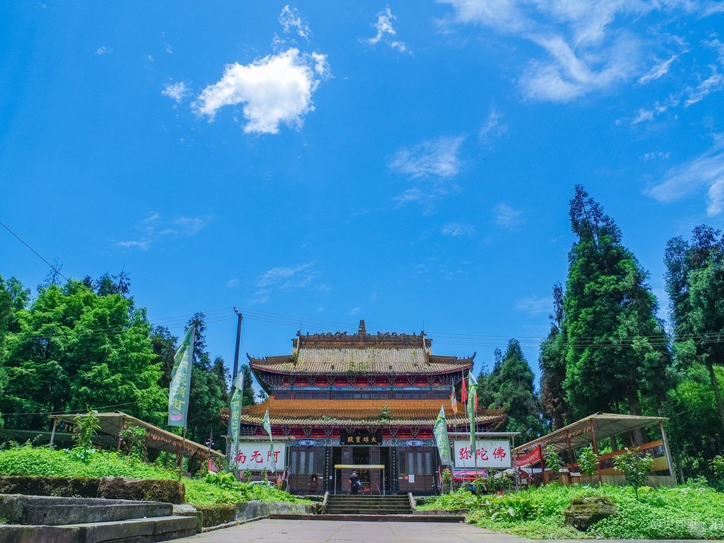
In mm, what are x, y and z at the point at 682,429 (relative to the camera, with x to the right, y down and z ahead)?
(17913, 8833, 27266)

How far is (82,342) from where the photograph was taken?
26.0 m

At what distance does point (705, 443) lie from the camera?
29646 millimetres

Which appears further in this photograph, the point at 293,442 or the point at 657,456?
the point at 293,442

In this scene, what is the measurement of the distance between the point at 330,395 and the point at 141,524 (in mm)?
24753

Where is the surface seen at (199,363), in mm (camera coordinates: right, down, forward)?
(-14916, 8460, 43766)

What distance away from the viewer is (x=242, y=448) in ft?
80.7

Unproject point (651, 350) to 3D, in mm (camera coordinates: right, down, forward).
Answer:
(14050, 3850, 23618)

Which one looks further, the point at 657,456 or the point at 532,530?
the point at 657,456

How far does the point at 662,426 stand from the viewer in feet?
52.4

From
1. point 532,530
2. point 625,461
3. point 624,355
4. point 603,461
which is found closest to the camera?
point 532,530

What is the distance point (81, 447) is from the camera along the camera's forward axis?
30.2ft

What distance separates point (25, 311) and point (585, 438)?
101ft

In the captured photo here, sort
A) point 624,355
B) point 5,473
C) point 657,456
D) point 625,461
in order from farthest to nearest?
1. point 624,355
2. point 657,456
3. point 625,461
4. point 5,473

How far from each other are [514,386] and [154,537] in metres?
38.7

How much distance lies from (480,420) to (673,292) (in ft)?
44.7

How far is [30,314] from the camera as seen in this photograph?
27940mm

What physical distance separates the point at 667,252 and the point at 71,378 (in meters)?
34.3

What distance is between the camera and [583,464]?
45.7ft

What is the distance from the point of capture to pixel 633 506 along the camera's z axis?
798 cm

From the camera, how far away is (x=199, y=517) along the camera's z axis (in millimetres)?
6428

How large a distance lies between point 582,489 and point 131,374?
24282 millimetres

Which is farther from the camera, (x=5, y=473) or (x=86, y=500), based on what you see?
(x=5, y=473)
